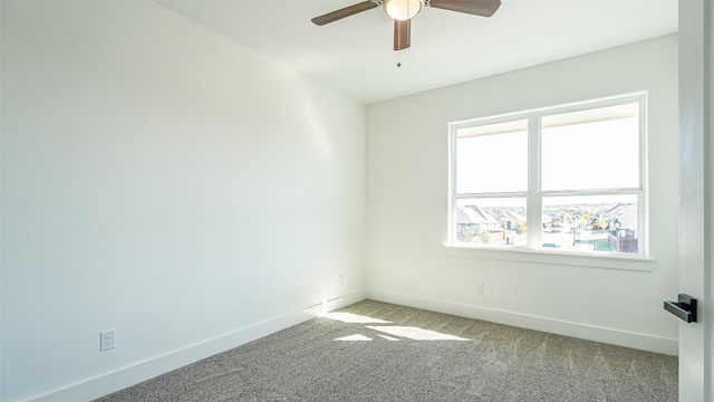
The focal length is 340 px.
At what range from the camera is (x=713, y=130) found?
2.61ft

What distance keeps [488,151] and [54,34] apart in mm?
3844

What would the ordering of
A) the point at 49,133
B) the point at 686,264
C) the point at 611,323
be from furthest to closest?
the point at 611,323 → the point at 49,133 → the point at 686,264

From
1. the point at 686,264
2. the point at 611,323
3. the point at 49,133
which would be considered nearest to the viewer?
the point at 686,264

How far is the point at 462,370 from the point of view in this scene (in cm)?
262

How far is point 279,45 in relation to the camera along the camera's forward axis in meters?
3.12

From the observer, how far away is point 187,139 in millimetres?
2744

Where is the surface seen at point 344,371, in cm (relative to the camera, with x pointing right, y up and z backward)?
(-10, -129, -260)

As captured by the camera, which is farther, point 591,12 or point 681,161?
point 591,12

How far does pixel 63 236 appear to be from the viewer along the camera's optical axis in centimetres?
209

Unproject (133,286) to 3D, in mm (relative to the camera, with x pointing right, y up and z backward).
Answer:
(-1566, -597, -2395)

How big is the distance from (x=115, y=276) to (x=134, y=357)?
60 cm

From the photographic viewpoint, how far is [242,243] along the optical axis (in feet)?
10.3

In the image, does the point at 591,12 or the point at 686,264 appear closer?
the point at 686,264

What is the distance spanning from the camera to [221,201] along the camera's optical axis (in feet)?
9.74

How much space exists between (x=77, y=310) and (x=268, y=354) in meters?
1.38

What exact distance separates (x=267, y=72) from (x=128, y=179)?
1.65 metres

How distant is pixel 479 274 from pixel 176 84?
347cm

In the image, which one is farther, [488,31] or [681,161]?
[488,31]

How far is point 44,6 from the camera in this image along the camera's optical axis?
6.58ft

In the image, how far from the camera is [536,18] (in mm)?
2639

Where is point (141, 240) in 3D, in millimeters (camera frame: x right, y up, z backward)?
(-1539, -282, -2439)

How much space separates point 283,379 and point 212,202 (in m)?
1.51
